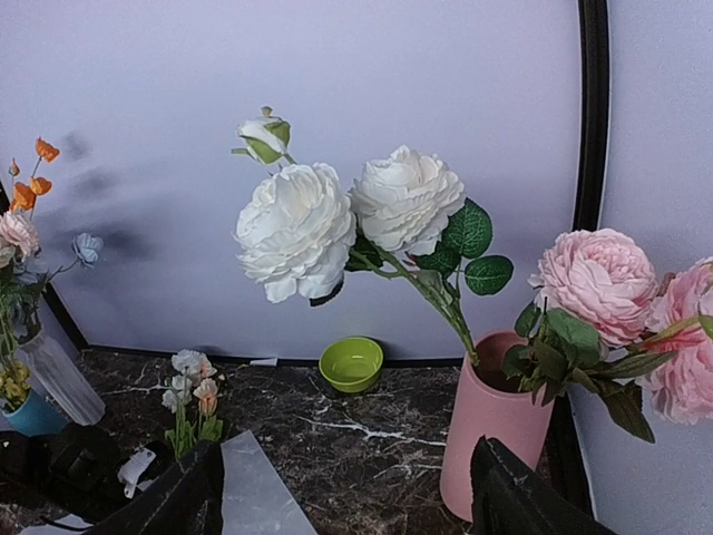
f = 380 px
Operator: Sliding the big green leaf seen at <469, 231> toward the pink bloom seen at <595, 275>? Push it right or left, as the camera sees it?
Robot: right
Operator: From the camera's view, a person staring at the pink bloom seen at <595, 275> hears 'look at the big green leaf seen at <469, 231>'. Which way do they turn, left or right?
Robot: left
